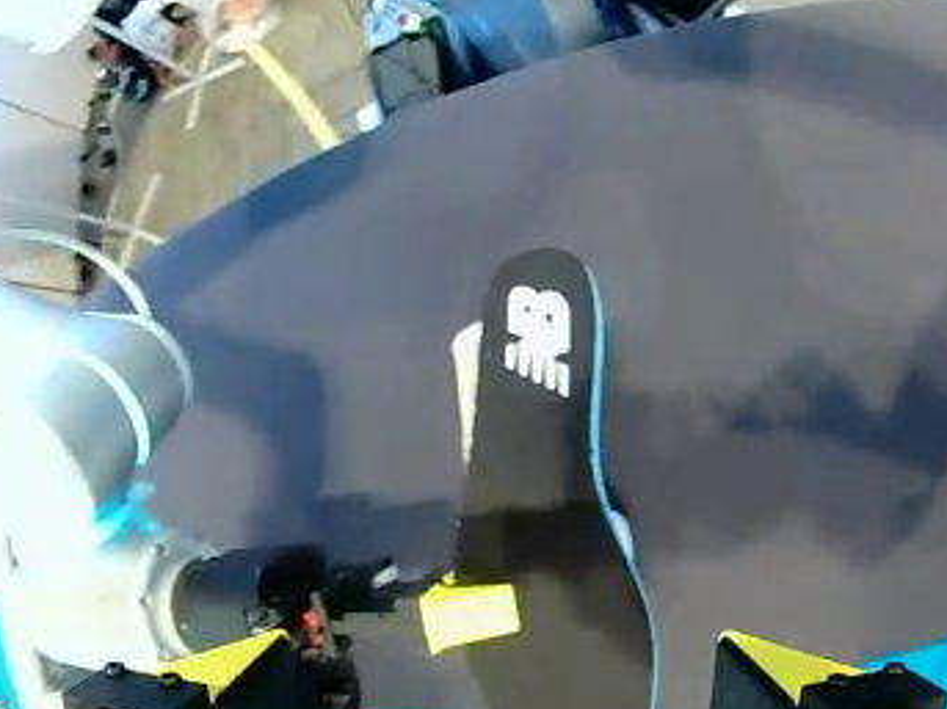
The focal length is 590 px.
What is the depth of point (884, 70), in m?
0.414
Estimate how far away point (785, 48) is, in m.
0.446
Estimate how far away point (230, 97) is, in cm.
167.8
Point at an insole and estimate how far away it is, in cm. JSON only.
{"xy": [570, 682], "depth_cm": 24.2}
